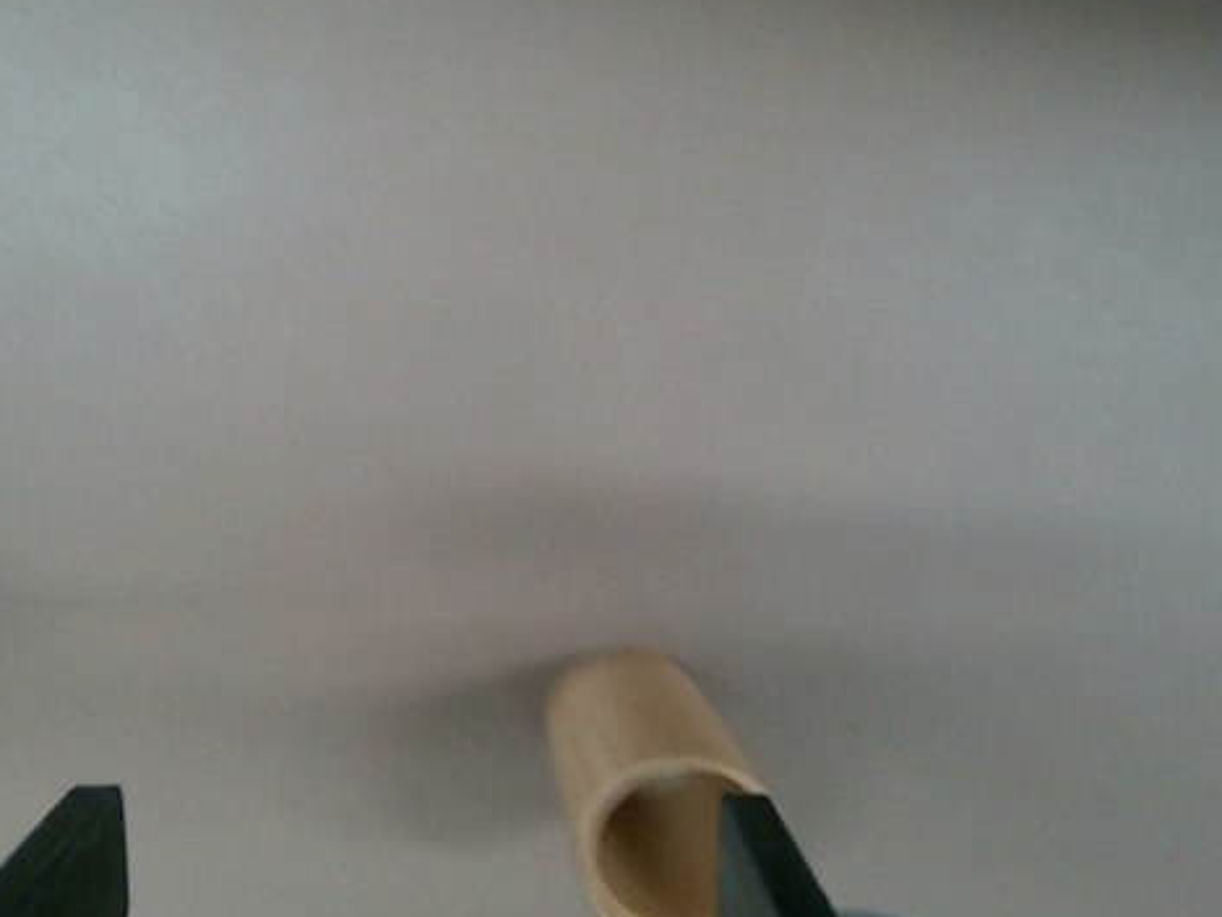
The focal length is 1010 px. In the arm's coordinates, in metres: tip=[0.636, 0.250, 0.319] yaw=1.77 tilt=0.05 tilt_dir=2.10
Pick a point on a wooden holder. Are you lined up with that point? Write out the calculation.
Wooden holder: pixel (650, 829)
Spot straight below the gripper: (439, 508)
Error right in the picture: about 0.094 m
Error up in the picture: about -0.145 m
Picture right, in the arm's axes = (cos(yaw), sin(yaw)) = (cos(1.77), sin(1.77)) = (-0.198, 0.980)
Picture up, in the arm's axes = (-sin(yaw), cos(yaw)) = (-0.980, -0.198)
Move = error right * picture right + error up * picture up = 0.094 * (-0.198, 0.980) + (-0.145) * (-0.980, -0.198) = (0.123, 0.121) m
Goal = tip + move = (0.636, 0.250) + (0.123, 0.121) = (0.759, 0.371) m
Length of the move = sqrt(0.123^2 + 0.121^2) = 0.173 m
Lined up (within 0.02 m)? 0.173 >= 0.02, so no
